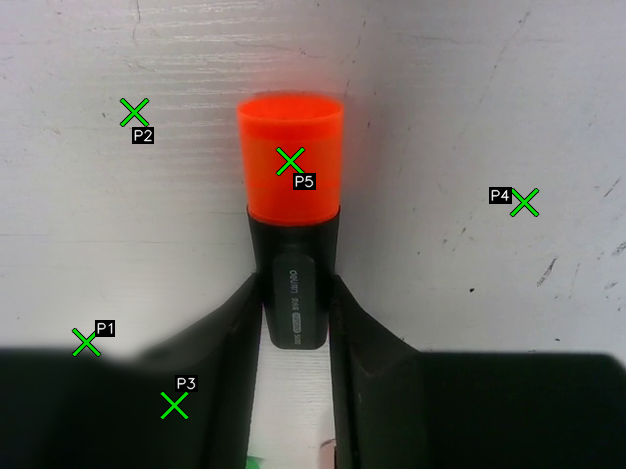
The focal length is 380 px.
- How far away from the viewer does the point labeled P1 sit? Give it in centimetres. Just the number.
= 18.0
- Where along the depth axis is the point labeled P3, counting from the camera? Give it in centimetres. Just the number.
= 5.3
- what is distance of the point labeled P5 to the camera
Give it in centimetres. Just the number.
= 9.8
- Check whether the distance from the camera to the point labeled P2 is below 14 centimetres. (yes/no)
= yes
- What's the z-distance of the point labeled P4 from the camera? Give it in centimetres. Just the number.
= 12.3
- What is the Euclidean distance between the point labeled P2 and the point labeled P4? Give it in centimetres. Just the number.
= 12.1
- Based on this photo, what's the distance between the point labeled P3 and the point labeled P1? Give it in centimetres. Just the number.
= 15.6
